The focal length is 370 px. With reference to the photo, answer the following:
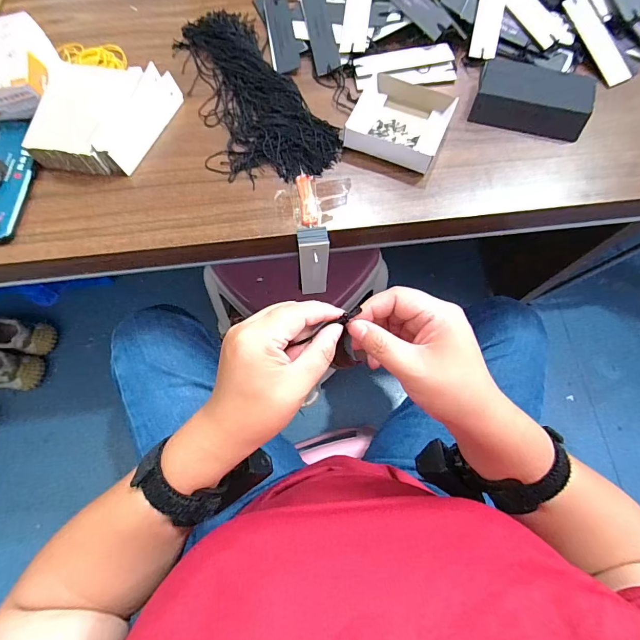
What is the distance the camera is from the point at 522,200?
1.379 feet

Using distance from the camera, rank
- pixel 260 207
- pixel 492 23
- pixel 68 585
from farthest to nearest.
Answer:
pixel 492 23 > pixel 260 207 > pixel 68 585

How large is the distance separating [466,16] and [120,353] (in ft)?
2.051

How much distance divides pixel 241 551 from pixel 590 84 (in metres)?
0.591

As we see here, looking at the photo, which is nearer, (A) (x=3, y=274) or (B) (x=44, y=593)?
(B) (x=44, y=593)

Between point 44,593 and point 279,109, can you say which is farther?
point 279,109

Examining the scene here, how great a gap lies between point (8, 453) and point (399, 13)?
1.350 m

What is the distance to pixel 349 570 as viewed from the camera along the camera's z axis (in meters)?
0.212

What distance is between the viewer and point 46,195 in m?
0.416

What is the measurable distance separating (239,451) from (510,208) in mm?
375

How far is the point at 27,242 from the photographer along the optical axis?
15.66 inches

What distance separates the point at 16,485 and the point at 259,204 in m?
1.153

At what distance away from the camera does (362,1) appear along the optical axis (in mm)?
480

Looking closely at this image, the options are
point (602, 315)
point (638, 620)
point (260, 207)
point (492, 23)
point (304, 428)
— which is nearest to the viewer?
point (638, 620)

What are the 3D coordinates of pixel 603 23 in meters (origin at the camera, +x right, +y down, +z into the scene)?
(0.360, -0.378, 0.482)

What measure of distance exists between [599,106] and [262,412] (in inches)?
21.47

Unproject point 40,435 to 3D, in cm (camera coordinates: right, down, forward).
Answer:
(-80.0, 32.9, 105.9)

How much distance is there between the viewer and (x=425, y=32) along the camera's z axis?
1.536 feet

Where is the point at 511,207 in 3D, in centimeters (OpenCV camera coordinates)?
(21.0, -12.4, 41.7)

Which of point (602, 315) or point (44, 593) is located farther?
point (602, 315)

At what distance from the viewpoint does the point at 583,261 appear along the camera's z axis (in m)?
0.829

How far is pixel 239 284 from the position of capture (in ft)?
2.389

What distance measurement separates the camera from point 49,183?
0.424m
